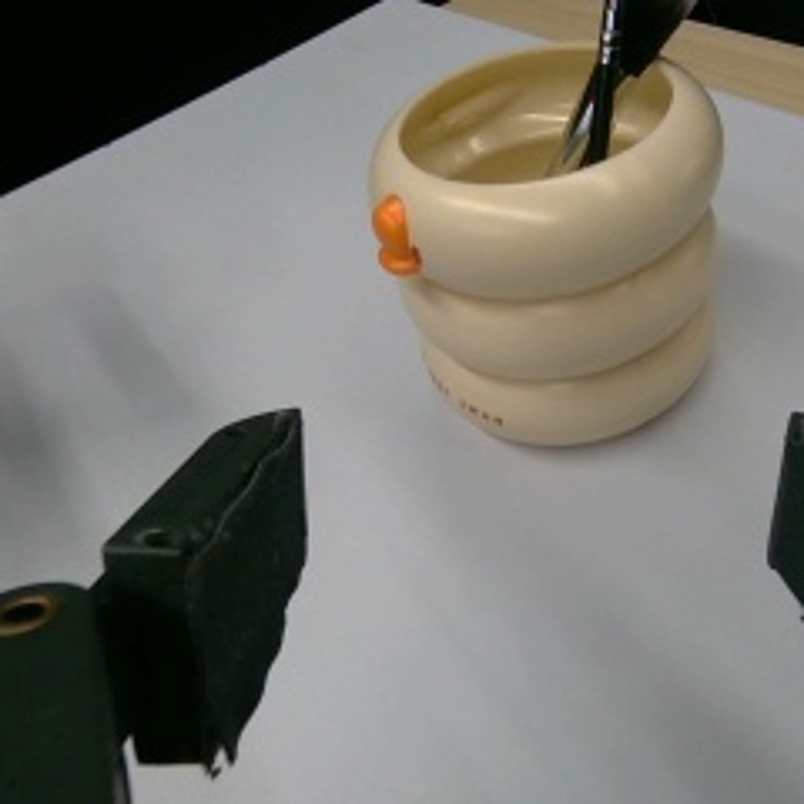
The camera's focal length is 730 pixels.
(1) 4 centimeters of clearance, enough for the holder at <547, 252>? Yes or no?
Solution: no
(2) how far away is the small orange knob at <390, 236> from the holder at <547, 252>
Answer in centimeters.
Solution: about 4.4 centimeters
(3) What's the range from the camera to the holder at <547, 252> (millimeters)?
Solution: about 185 millimeters
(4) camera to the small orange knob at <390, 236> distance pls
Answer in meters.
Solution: about 0.197 meters
